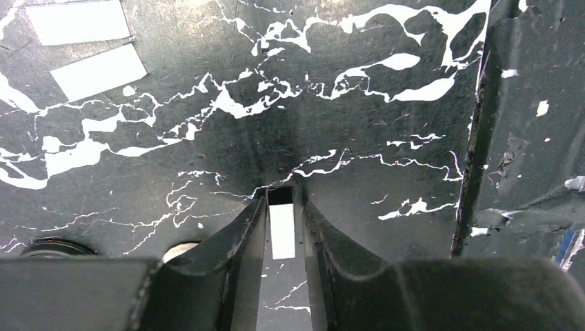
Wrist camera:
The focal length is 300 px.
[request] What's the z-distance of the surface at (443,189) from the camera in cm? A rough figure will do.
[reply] 16
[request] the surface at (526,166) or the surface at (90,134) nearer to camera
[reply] surface at (90,134)
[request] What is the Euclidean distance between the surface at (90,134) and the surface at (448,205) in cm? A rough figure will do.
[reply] 18
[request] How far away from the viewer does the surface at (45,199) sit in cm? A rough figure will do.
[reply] 14
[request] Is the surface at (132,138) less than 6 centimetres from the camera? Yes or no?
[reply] No
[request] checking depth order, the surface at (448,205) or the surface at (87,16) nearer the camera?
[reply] surface at (87,16)
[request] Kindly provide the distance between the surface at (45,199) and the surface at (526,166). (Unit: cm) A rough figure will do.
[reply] 24
